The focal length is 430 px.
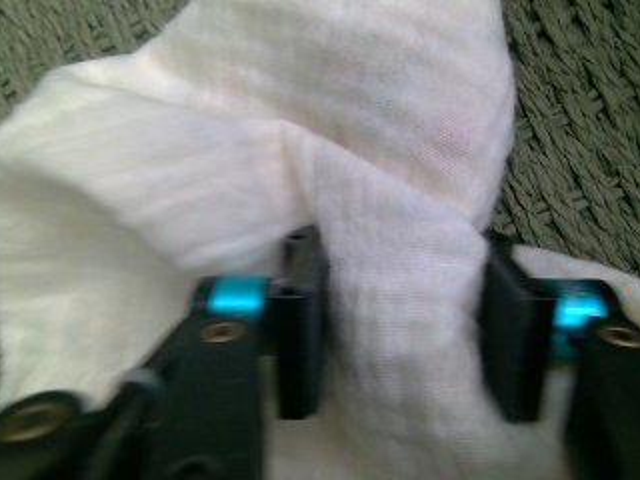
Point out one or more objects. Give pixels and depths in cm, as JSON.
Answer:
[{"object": "white cloth", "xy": [259, 189], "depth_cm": 11.9}]

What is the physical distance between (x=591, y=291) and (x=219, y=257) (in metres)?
0.09

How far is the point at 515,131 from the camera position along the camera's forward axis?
0.12 meters

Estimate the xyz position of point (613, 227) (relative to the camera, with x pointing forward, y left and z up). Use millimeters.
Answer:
(124, -89, 4)

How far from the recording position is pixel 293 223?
0.12m

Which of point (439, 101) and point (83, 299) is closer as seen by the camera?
point (439, 101)

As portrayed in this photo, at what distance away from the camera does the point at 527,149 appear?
0.12 metres

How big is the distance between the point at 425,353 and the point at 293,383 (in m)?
0.03

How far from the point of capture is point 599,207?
12.5 cm

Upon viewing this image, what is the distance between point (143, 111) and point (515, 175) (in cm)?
10.8

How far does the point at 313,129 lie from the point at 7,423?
0.10 meters

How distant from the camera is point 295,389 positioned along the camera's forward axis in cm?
8.2

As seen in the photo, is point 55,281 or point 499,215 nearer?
point 499,215

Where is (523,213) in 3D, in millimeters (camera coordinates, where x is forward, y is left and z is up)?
(116, -56, 7)

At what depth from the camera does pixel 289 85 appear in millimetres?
129

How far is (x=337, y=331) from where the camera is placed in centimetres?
9.5

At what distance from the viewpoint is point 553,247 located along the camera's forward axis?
0.13 m

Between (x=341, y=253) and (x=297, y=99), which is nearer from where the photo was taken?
(x=341, y=253)
